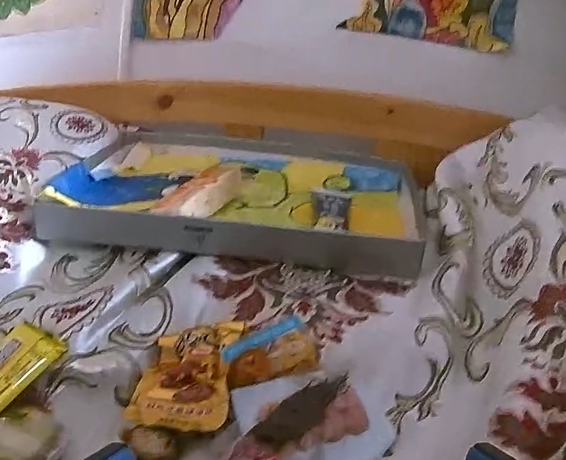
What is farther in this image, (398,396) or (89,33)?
(89,33)

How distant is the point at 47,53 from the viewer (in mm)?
712

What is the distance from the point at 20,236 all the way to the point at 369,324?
0.331 metres

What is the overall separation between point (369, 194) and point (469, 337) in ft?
0.880

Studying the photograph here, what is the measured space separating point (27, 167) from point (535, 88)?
2.117 feet

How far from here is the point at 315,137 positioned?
0.632 m

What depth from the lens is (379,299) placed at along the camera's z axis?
0.374 m

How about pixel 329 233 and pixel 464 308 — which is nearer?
pixel 464 308

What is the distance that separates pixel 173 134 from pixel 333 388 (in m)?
0.463

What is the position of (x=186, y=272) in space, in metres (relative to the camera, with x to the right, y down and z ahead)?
(-0.078, 0.033, 0.407)

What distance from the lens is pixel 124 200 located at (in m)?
0.526

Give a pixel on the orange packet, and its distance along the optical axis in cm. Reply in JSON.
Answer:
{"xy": [179, 392], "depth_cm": 29.6}

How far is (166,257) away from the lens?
1.392ft

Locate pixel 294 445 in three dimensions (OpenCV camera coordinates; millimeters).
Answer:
(6, 113, 253)

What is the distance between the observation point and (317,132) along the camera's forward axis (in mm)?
630

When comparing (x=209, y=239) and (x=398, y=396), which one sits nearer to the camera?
(x=398, y=396)

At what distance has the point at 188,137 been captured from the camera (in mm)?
649

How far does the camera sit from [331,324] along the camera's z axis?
1.156 feet
